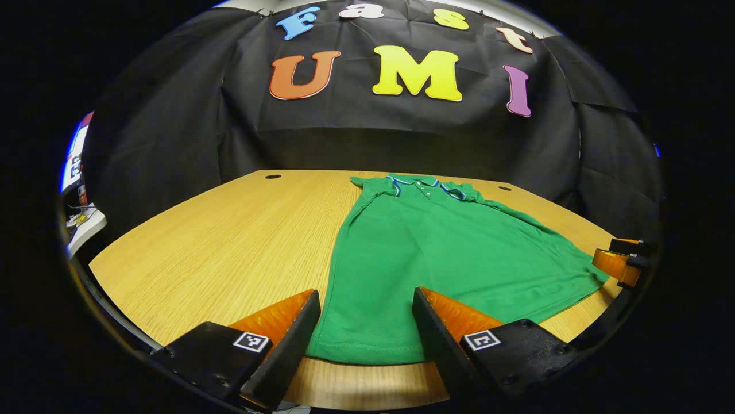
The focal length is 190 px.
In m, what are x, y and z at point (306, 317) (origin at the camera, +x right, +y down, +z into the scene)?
(-0.041, 0.083, 0.101)

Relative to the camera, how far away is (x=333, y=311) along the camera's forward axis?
137 mm

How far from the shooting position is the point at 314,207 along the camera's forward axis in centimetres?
34.6

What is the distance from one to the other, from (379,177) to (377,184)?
0.121 metres

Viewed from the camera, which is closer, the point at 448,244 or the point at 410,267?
the point at 410,267

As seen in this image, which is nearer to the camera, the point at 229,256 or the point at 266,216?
the point at 229,256

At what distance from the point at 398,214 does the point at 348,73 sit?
26.36 inches

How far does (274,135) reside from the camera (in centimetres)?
62.8

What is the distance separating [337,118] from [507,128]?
27.88 inches

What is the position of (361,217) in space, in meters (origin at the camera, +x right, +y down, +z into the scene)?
(-0.009, 0.015, 0.315)

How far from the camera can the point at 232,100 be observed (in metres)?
0.530

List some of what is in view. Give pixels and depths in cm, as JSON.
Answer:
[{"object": "wooden table", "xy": [218, 241], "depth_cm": 20.7}, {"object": "shirt", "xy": [436, 253], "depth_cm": 22.5}]

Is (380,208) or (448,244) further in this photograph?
(380,208)

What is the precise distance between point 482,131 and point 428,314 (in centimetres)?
76.4

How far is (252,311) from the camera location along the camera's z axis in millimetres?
121

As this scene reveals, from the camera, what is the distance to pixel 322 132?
629 mm

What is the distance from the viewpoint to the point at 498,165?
2.075ft

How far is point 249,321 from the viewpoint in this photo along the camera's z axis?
75 mm
